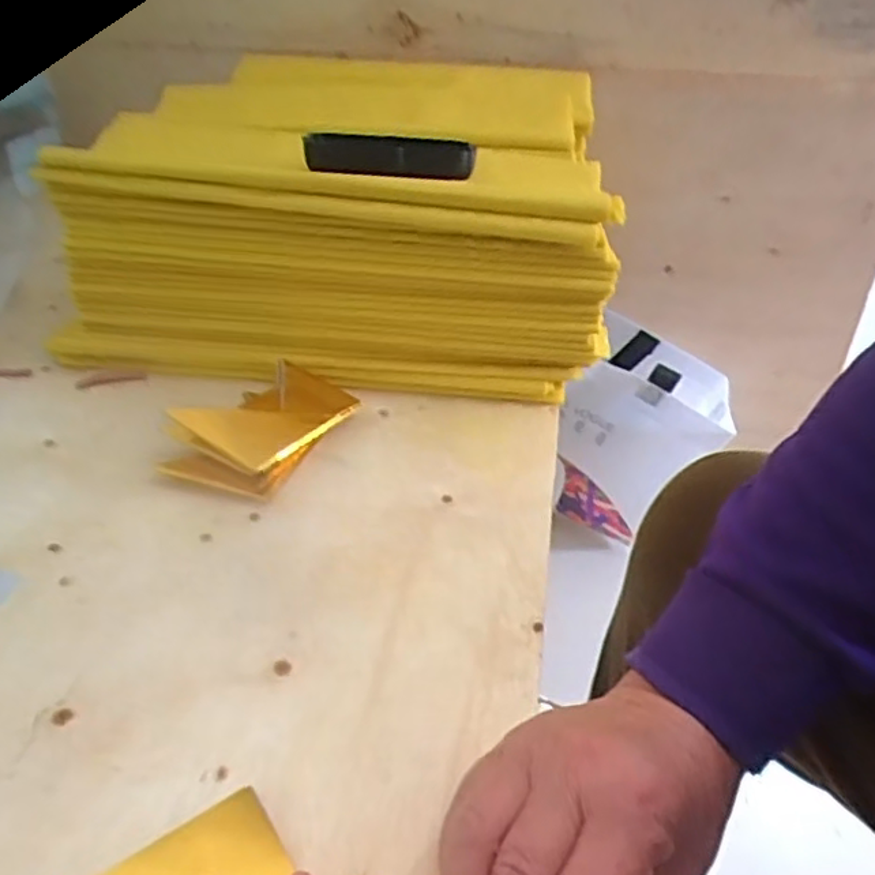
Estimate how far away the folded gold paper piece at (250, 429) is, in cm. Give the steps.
Endpoints: (165, 475), (350, 394)
Actual span ≈ 12.6 cm
Span in pixels = √((350 - 165)² + (475 - 394)²) = 202 px
Focal length ≈ 770 px
Depth = focal length × actual span / span in pixels = 770 × 12.6 / 202 = 48.0 cm
